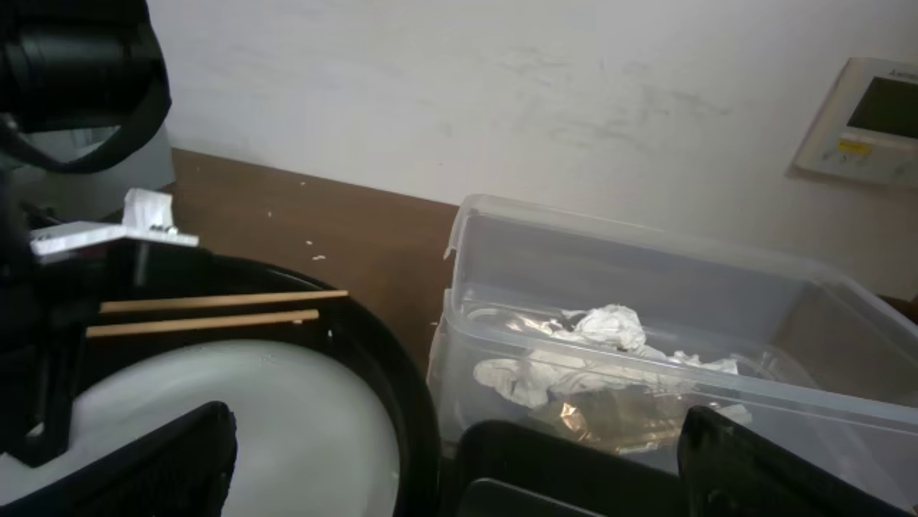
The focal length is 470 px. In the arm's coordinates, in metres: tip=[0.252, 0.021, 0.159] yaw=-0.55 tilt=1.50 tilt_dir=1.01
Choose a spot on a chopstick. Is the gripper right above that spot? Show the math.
Chopstick: at (202, 302)
Going straight down, the gripper lands: below the image
Offset right in the image: about -0.169 m
Offset up in the image: about 0.222 m
Image right, in the arm's axes = (cos(yaw), sin(yaw)) = (cos(-0.55), sin(-0.55)) = (0.853, -0.523)
Image up, in the arm's axes = (-sin(yaw), cos(yaw)) = (0.523, 0.853)
Move = offset right * image right + offset up * image up = -0.169 * (0.853, -0.523) + 0.222 * (0.523, 0.853) = (-0.028, 0.278) m
Target = tip + move = (0.252, 0.021) + (-0.028, 0.278) = (0.224, 0.299) m
Length of the move = sqrt((-0.028)^2 + 0.278^2) = 0.279 m
Lined up (within 0.02 m)? 0.279 >= 0.02, so no
